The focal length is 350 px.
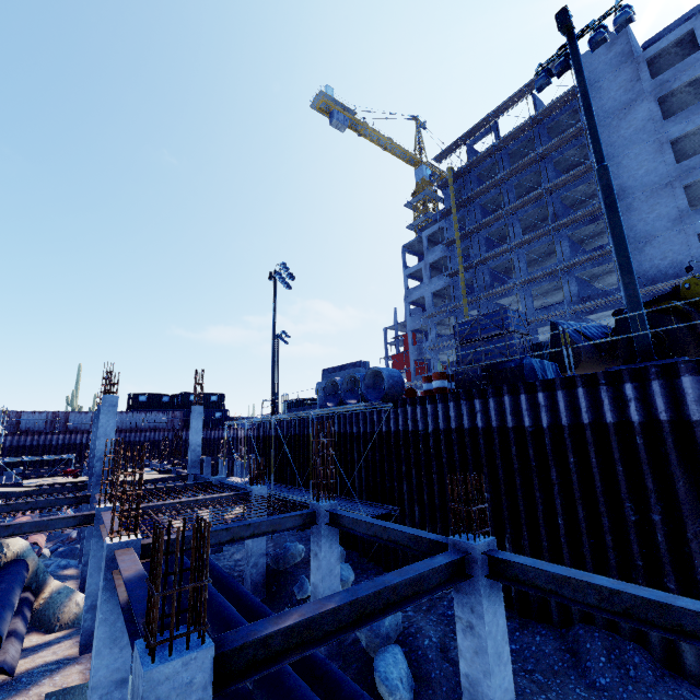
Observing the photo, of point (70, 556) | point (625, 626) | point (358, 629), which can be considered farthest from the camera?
point (70, 556)

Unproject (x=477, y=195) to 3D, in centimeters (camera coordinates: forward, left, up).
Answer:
(3969, -1445, 1755)

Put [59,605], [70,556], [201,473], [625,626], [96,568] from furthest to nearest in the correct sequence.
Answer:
[201,473]
[70,556]
[59,605]
[96,568]
[625,626]

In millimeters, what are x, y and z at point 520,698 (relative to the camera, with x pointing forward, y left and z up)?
(7191, -3495, -7158)

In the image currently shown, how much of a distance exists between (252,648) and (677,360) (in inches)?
385

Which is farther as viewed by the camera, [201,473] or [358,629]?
[201,473]

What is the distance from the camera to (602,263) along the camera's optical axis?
2978 cm

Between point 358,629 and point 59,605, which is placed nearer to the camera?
point 358,629

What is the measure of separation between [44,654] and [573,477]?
51.7 ft

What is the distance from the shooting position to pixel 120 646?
6.76m

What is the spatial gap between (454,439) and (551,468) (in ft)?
10.2

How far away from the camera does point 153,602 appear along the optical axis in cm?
339

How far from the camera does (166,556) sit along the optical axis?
12.4 ft

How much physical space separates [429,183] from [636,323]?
6244 centimetres

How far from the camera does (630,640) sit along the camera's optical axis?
25.2ft

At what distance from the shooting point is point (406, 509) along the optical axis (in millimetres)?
13141

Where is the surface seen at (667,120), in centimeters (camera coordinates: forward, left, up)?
(2725, -2474, 1784)

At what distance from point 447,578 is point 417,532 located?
63.5 inches

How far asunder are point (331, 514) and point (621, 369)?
27.2 ft

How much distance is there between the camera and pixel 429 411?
12.8 metres

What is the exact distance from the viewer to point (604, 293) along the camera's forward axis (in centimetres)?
2941

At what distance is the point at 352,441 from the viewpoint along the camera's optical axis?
643 inches

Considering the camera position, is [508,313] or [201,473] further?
[201,473]
